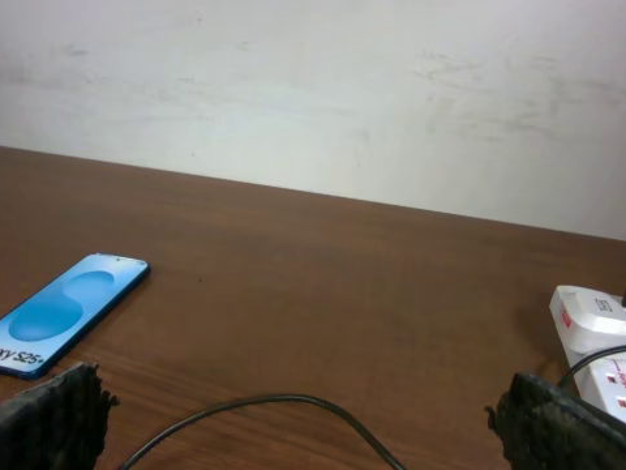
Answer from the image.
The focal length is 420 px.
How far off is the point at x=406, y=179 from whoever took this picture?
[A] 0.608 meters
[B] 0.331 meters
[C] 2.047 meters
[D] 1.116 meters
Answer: A
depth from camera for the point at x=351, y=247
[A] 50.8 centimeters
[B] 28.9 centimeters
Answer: A
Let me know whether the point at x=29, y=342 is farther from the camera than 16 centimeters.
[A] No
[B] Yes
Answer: B
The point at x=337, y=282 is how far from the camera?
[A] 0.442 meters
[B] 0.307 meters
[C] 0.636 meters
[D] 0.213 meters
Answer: A
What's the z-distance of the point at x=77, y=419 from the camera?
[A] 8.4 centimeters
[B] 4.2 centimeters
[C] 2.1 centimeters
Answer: A
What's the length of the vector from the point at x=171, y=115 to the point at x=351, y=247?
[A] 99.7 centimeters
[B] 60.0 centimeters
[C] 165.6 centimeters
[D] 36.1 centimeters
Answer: D
